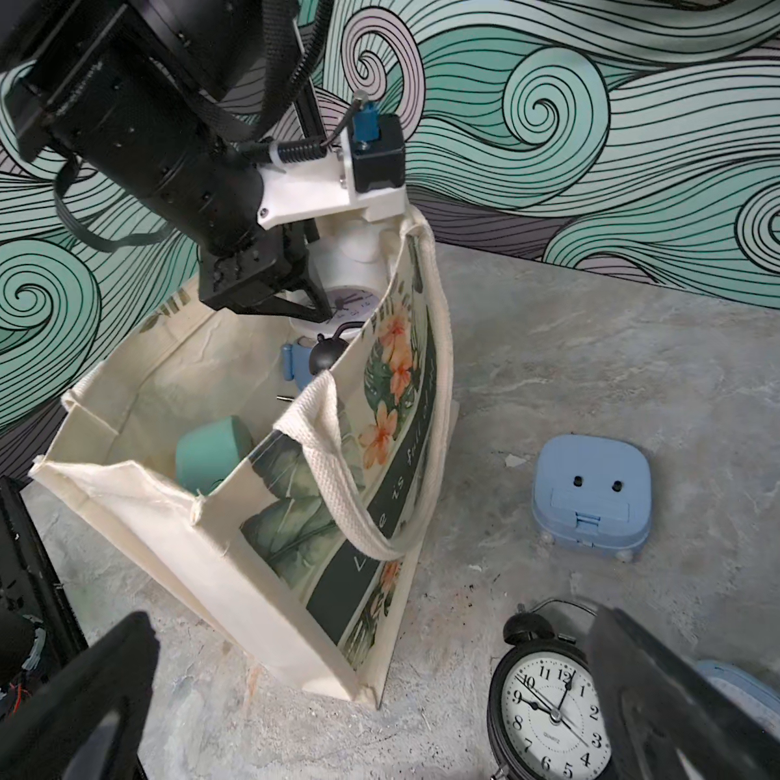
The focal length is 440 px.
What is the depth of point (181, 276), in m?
0.77
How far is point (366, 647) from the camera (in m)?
0.31
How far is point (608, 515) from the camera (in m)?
0.36
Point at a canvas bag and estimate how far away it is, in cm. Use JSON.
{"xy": [286, 556], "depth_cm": 22.7}
